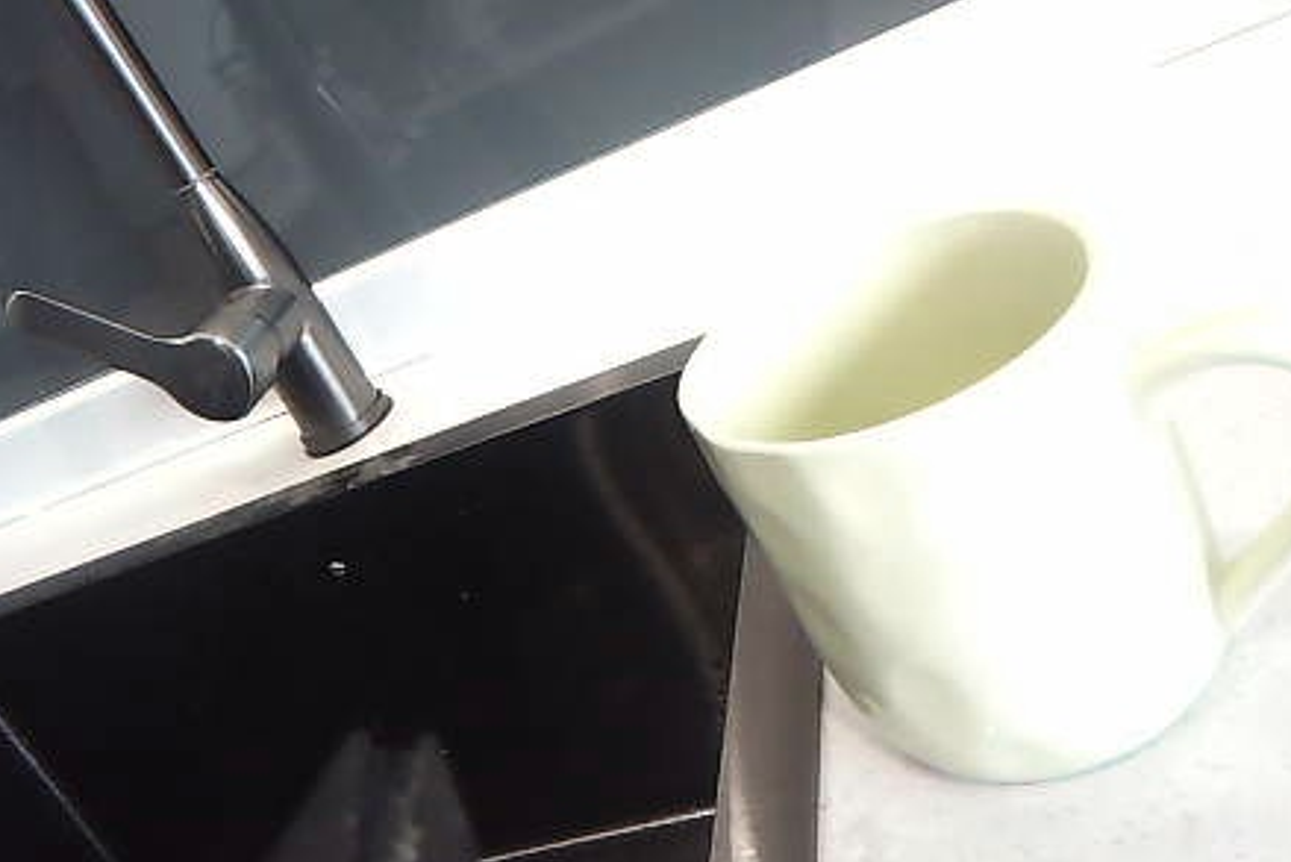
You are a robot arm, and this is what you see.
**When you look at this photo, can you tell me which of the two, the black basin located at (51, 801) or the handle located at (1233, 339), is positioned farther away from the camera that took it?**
the black basin

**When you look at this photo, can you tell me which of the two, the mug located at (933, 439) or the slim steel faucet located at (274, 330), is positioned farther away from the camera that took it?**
the slim steel faucet

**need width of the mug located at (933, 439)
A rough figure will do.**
around 11 cm

